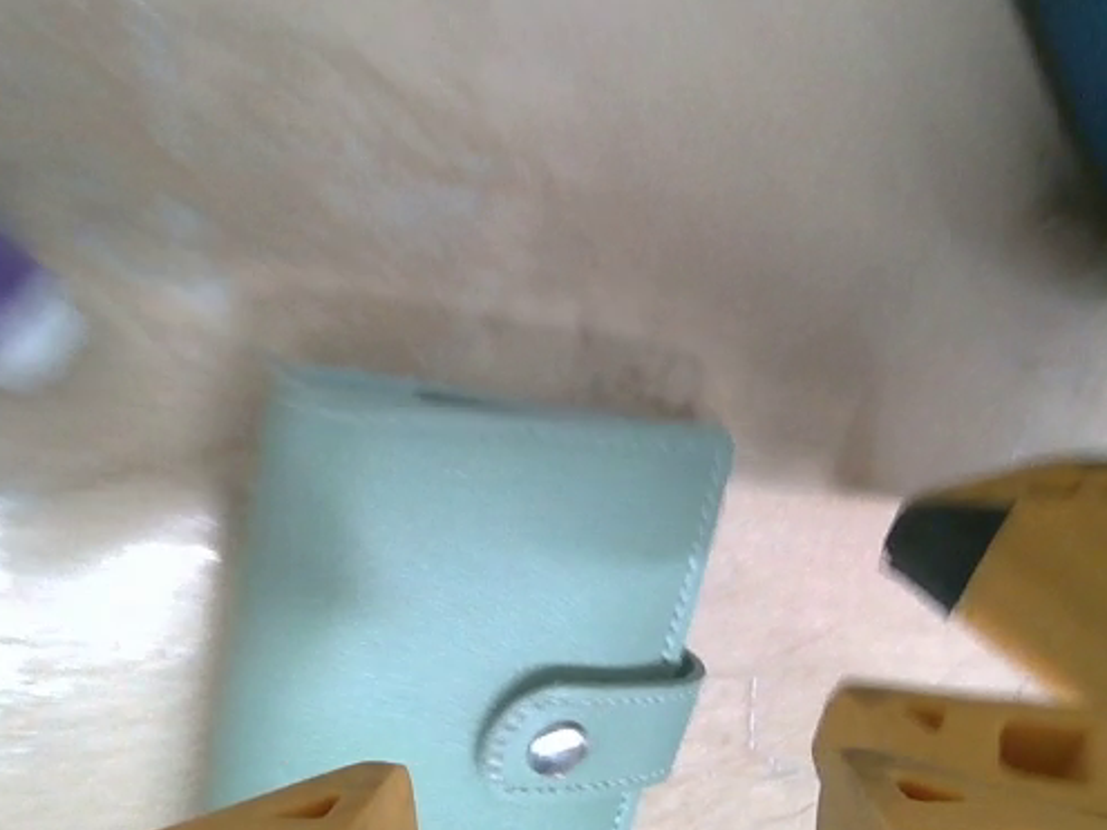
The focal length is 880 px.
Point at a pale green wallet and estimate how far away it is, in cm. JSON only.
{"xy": [457, 616], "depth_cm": 12.6}
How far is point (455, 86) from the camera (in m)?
0.117
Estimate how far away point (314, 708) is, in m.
0.122
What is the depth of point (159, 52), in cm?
10.0
